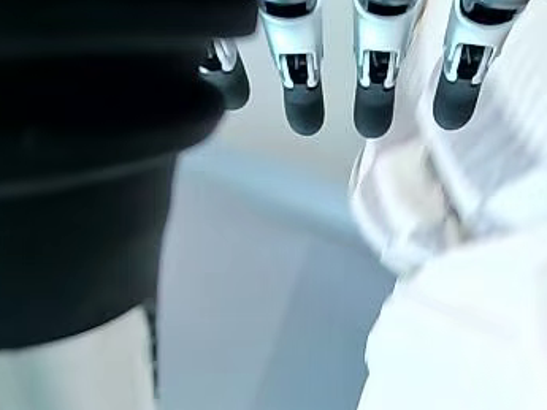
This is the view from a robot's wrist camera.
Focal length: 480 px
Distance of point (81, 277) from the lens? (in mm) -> 68 millimeters
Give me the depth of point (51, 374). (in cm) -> 7.2 centimeters
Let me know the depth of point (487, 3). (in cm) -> 11.1 centimeters
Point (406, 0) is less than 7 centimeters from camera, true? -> No
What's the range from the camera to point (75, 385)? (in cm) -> 7.4 centimeters
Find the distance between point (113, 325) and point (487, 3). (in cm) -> 10.6 centimeters
